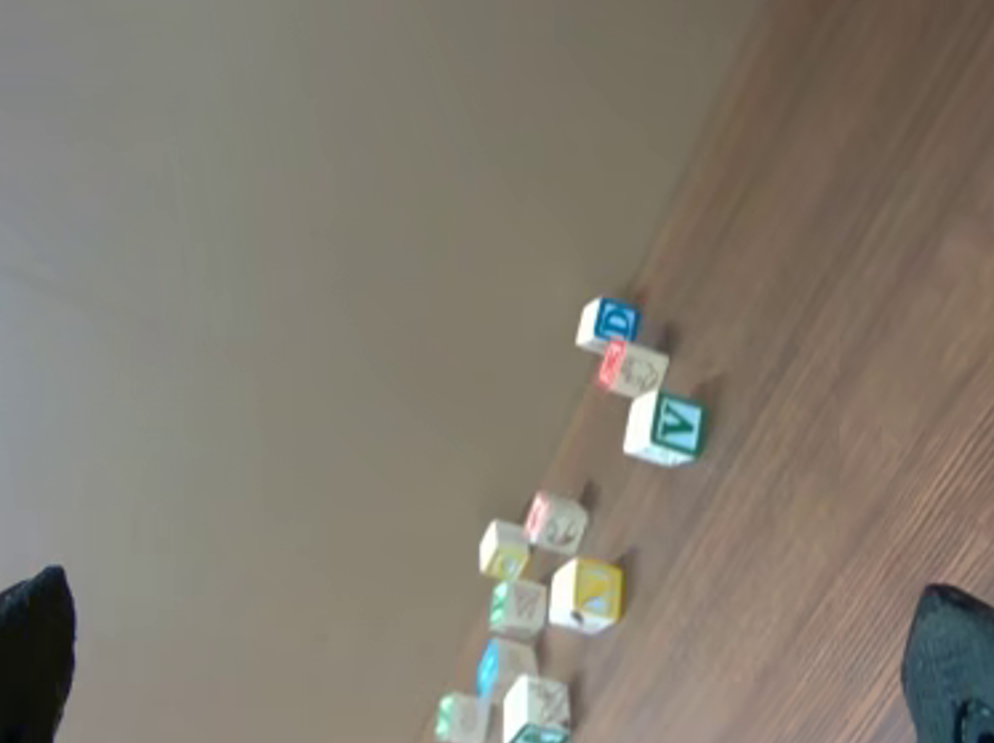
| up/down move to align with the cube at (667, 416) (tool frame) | 17 centimeters down |
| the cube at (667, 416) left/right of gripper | right |
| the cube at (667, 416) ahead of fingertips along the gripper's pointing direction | 31 centimeters |
